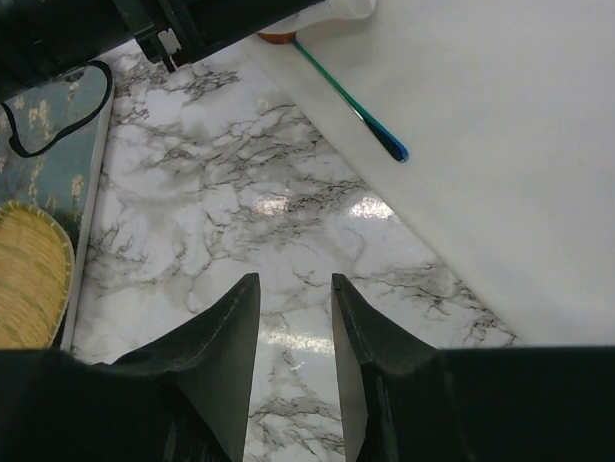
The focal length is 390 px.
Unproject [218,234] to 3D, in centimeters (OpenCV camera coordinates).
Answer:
(-8.6, 0.3, 38.1)

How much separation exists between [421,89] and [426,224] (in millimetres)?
104

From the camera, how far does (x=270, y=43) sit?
363mm

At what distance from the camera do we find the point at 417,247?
11.68 inches

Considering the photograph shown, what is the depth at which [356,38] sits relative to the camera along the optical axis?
32.5cm

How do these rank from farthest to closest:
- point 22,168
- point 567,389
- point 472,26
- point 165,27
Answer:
point 22,168 > point 472,26 > point 165,27 > point 567,389

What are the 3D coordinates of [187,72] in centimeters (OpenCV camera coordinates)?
(-12.5, -16.5, 40.9)

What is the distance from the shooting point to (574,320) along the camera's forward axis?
9.84 inches

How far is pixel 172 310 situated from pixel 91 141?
23.0 centimetres

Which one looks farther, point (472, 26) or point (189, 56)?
point (472, 26)

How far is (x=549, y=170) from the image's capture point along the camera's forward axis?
26.0 cm

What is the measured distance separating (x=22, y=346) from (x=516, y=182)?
1.826 feet

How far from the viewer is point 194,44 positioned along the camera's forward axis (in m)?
0.185

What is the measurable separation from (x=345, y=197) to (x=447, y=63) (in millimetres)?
127

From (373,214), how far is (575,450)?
28.8 cm

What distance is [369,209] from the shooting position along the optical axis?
1.033 ft

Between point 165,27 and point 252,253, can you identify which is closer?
point 165,27

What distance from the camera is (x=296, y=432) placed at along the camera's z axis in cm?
33.5

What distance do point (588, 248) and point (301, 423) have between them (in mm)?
255

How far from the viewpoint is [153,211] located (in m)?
0.421

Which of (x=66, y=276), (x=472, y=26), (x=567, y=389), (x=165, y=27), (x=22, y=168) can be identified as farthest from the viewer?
(x=22, y=168)

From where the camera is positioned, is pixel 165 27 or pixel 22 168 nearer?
pixel 165 27

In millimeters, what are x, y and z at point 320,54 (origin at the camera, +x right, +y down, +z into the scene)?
(11, -153, 339)
